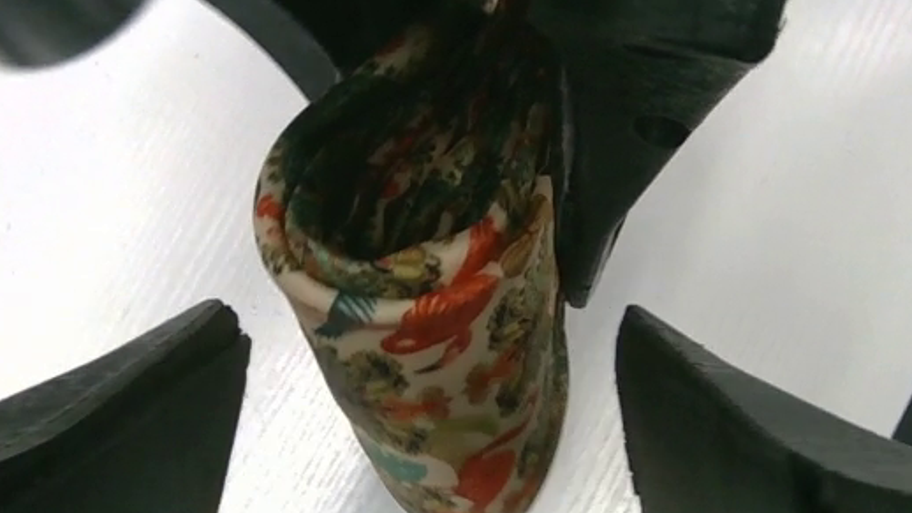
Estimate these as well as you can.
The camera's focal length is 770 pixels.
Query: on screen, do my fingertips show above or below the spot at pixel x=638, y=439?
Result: above
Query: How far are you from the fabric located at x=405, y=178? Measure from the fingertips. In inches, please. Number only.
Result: 1.2
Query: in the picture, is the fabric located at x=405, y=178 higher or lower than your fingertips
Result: higher
